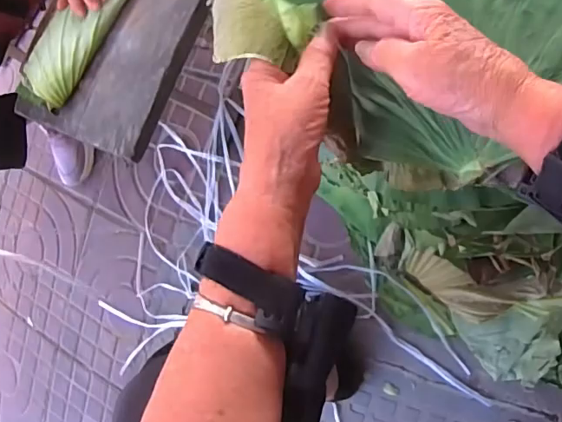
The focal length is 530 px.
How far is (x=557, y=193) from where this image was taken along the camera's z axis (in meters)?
0.274

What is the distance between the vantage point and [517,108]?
0.873 feet

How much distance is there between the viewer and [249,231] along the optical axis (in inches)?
12.52

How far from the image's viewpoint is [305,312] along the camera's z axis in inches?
13.69

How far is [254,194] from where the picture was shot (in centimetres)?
32.6

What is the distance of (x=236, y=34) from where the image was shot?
1.249 ft

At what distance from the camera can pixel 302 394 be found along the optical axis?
340 millimetres

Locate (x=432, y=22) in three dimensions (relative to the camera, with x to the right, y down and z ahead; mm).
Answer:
(88, -112, 294)

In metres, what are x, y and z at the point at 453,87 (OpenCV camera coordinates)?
(0.096, -0.069, 0.282)

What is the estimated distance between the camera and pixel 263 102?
13.40 inches

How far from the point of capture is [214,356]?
0.301 metres
